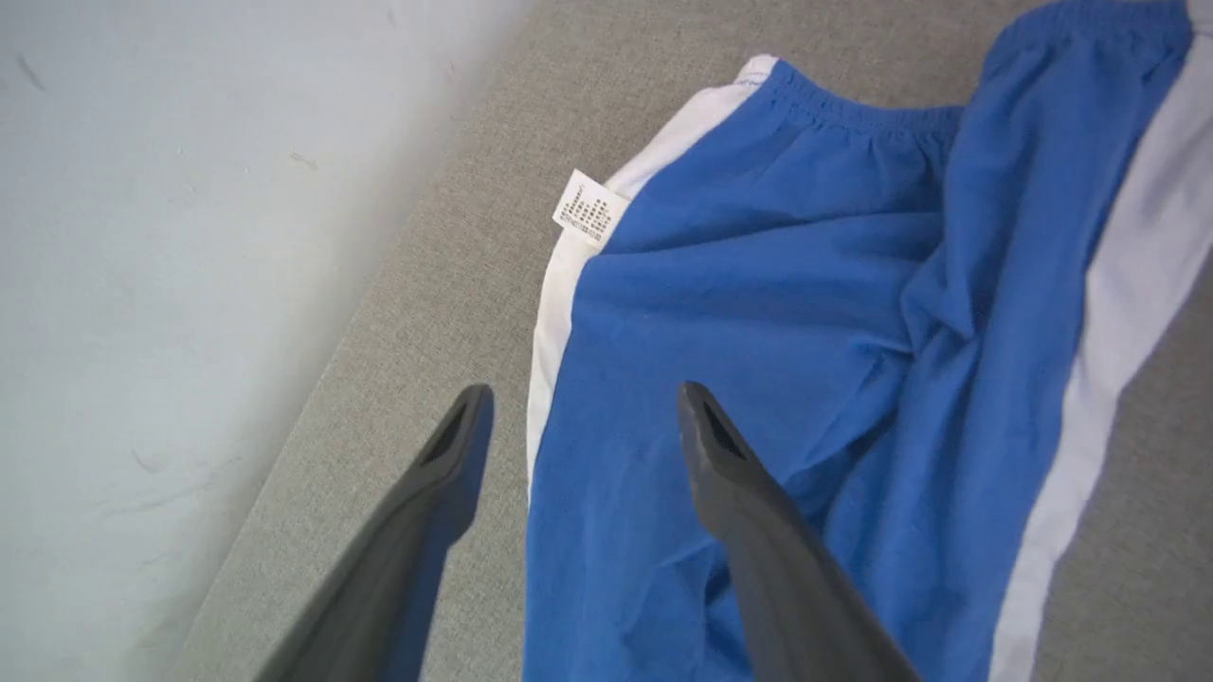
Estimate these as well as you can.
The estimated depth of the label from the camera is 21 centimeters.
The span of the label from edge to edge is 2 centimeters.
